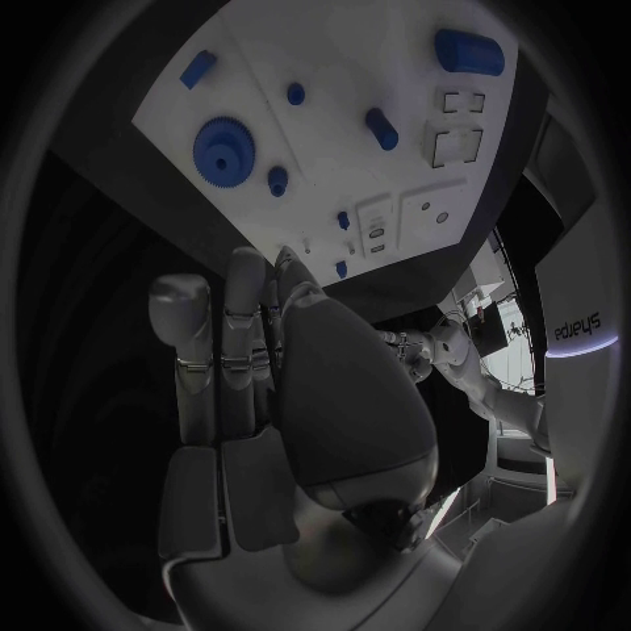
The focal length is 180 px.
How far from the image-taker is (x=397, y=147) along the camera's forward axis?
14.8 centimetres

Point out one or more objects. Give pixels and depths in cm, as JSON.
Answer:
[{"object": "gear", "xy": [224, 149], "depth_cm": 11.8}]

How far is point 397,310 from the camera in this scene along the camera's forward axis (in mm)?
622

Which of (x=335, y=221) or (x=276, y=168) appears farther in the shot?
(x=335, y=221)

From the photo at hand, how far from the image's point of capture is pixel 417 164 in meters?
0.164

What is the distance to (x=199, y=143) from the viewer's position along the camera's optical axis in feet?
0.366

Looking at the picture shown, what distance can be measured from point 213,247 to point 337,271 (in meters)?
0.218

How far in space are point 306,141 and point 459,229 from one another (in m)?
0.319

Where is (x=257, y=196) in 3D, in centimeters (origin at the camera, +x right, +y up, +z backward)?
(-6.3, 11.3, -18.7)

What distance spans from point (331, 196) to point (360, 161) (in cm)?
5.2

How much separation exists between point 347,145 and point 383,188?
0.084 metres

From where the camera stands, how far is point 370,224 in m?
0.240

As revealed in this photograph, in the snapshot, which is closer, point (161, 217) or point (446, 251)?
point (161, 217)

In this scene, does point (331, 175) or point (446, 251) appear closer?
point (331, 175)

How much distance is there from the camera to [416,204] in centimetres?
20.8

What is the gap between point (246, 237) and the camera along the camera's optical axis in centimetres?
23.9

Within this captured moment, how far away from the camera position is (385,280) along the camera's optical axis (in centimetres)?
41.1

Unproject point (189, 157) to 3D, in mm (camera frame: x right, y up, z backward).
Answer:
(-121, 127, -126)
